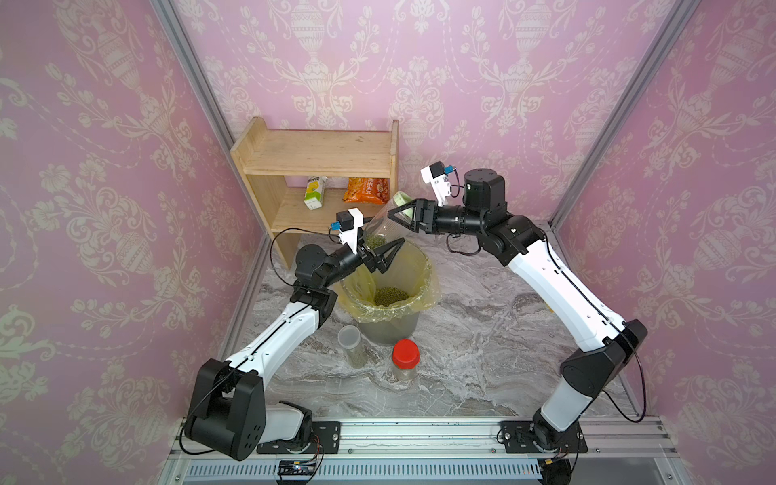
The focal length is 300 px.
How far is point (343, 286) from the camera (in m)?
0.720
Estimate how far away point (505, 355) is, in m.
0.887
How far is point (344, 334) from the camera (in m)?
0.749
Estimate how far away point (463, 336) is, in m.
0.926
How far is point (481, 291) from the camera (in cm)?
102.9
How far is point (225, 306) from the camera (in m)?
0.984
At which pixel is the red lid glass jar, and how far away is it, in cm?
(406, 354), 76.1 cm
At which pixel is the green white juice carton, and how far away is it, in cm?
(315, 186), 97.1 cm
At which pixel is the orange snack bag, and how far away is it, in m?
(357, 190), 0.972 m
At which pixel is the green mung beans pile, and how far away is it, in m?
(383, 296), 0.973 m
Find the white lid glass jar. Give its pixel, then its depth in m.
(349, 336), 0.744 m
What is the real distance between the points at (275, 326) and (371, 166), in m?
0.453
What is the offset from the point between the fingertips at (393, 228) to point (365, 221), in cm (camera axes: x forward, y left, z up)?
0.5, 6.4, 1.6
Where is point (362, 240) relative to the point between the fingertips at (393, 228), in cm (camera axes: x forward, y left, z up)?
-3.1, 6.8, -2.8
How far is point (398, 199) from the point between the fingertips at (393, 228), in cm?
8.6
